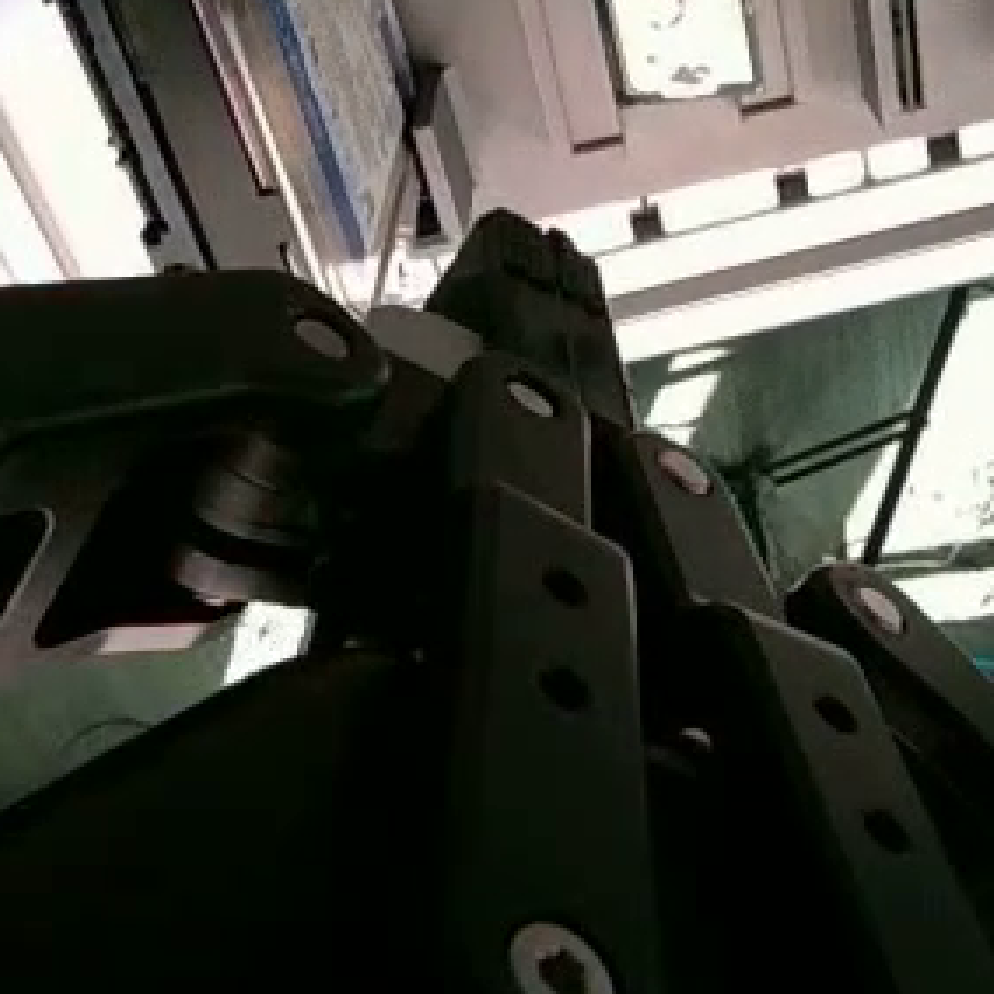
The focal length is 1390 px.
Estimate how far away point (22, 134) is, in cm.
37.8
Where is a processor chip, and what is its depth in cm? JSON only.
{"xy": [673, 5], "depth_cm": 33.3}
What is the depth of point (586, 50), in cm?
34.0
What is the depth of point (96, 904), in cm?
6.7
